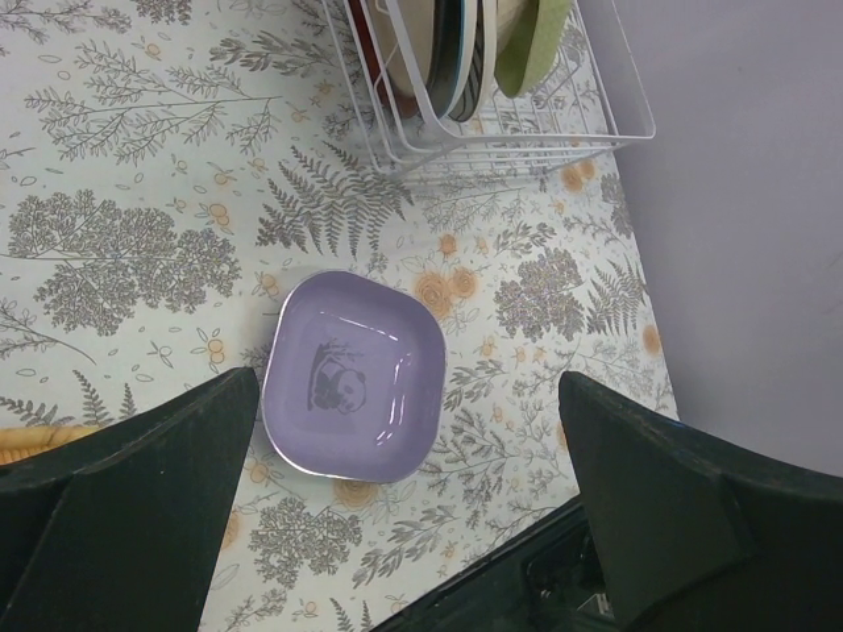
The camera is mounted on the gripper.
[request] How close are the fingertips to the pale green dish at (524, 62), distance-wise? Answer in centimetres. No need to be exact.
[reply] The pale green dish at (524, 62) sits 33 cm from the gripper's fingertips.
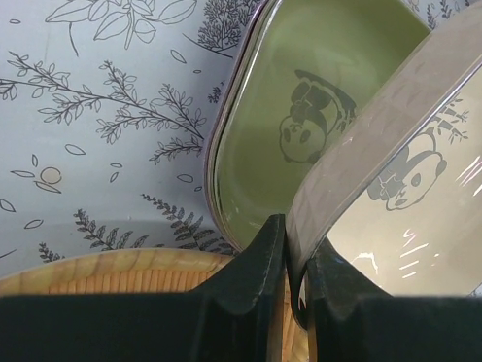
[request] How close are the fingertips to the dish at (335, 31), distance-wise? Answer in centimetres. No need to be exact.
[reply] The dish at (335, 31) sits 12 cm from the gripper's fingertips.
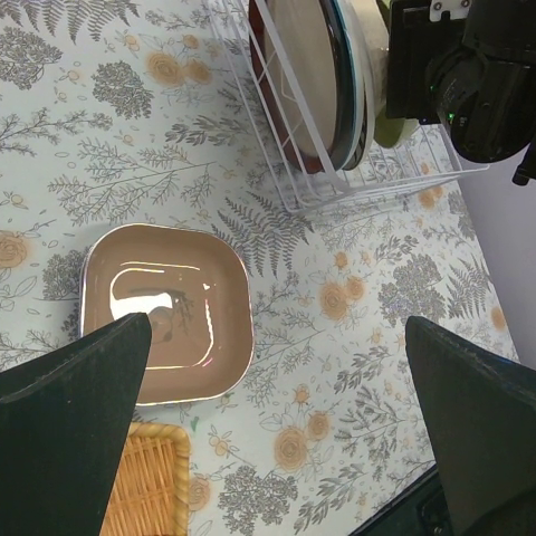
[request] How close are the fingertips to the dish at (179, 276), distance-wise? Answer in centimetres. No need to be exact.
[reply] The dish at (179, 276) sits 27 cm from the gripper's fingertips.
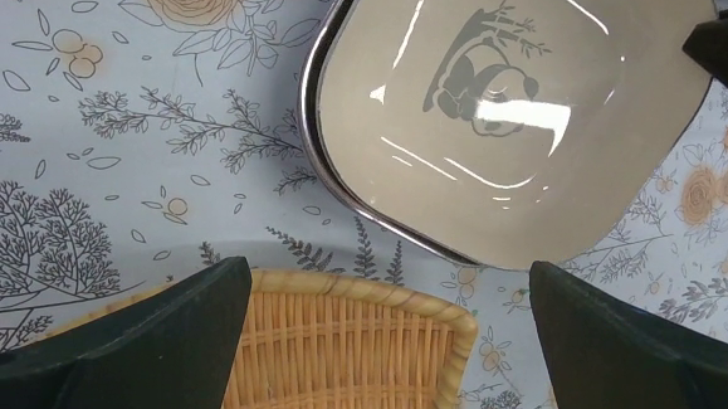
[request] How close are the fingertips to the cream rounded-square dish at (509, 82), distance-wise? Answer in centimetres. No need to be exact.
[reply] The cream rounded-square dish at (509, 82) sits 12 cm from the gripper's fingertips.
